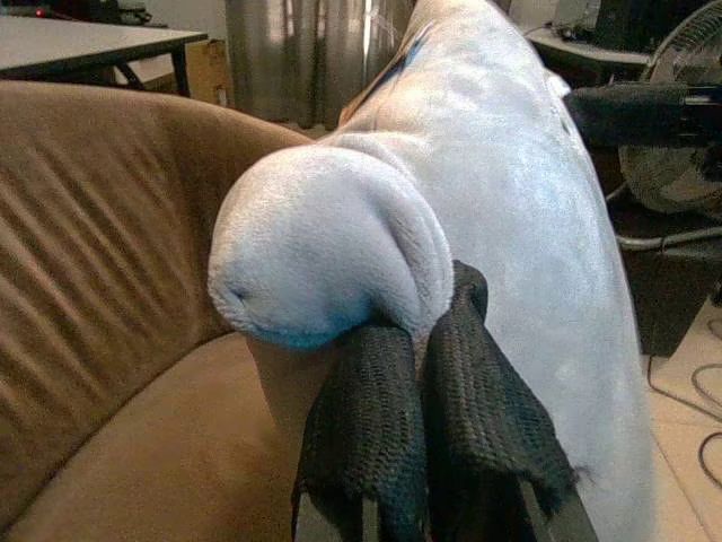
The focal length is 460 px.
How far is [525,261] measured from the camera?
12.9 centimetres

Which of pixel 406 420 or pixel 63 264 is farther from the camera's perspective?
pixel 63 264

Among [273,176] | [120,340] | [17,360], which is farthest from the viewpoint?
[120,340]

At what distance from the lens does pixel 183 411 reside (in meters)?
0.56

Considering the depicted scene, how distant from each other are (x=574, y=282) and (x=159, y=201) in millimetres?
567

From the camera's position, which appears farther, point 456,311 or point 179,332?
point 179,332

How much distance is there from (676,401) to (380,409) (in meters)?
1.25

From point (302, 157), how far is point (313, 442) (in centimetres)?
4.9

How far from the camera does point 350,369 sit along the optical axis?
0.07 metres

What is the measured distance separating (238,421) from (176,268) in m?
0.22

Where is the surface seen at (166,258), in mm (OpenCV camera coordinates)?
(-262, -16, 605)

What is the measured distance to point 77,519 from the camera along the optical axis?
44.4cm

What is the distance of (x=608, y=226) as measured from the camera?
17.9 cm

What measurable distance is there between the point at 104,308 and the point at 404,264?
0.55 m

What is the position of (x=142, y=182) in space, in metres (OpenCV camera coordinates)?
(-0.278, -0.110, 0.574)

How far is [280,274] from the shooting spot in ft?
0.24

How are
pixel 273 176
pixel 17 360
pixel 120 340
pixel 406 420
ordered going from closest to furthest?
pixel 406 420 → pixel 273 176 → pixel 17 360 → pixel 120 340

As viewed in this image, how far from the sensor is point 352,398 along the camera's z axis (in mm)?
65

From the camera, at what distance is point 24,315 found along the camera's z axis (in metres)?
0.46

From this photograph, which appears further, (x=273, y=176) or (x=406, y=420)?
(x=273, y=176)

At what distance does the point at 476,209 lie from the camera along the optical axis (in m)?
0.13

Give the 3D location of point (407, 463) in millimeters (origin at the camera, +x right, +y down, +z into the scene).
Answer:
(5, 24, 58)

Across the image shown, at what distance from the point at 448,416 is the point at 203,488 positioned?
502mm
